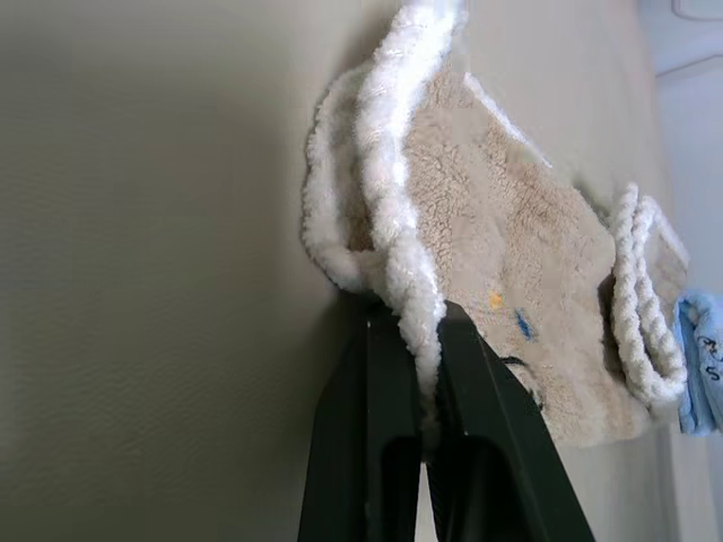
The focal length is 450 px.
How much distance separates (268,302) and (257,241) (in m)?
0.012

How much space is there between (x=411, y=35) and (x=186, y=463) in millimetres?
92

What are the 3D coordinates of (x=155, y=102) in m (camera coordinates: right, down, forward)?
(-0.034, -0.028, 0.072)

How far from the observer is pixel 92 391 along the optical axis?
6.3cm

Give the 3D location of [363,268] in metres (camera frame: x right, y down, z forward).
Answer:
(0.000, -0.001, 0.081)

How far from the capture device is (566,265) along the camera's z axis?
153 millimetres

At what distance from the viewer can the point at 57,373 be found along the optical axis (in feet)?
0.198

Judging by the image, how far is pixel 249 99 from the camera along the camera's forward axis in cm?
8.6

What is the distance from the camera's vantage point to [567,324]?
14.9cm

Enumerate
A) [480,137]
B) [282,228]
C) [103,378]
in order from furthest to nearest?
[480,137] → [282,228] → [103,378]

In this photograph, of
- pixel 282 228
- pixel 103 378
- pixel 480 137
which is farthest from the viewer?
pixel 480 137

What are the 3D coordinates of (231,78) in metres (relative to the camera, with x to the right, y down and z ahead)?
(-0.025, -0.037, 0.083)

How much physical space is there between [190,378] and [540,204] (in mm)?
121

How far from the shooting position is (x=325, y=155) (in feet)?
0.284

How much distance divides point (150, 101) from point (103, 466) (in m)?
0.057

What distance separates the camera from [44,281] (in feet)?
0.197

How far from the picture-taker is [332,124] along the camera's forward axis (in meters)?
0.088

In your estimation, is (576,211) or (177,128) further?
(576,211)

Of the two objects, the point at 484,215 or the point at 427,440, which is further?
the point at 484,215

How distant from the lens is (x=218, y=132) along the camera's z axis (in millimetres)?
80

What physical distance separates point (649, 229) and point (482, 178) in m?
0.143

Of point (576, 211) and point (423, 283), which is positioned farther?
point (576, 211)
